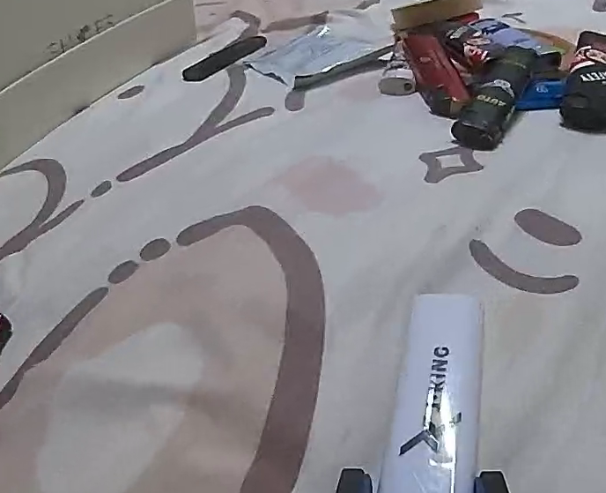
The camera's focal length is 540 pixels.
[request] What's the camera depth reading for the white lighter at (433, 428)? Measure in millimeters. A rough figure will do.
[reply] I'd say 114 mm.
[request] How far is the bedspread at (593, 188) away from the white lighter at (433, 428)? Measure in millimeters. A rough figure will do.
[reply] About 125 mm, straight-line.
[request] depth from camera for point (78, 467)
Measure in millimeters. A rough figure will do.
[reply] The depth is 128 mm.
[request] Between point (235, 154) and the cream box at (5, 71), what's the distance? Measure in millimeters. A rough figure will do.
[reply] roughly 201 mm
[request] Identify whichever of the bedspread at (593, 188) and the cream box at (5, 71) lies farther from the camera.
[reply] The cream box sits farther back.
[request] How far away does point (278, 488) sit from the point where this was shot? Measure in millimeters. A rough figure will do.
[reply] Roughly 115 mm from the viewpoint.
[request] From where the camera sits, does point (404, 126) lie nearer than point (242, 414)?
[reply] Nope.
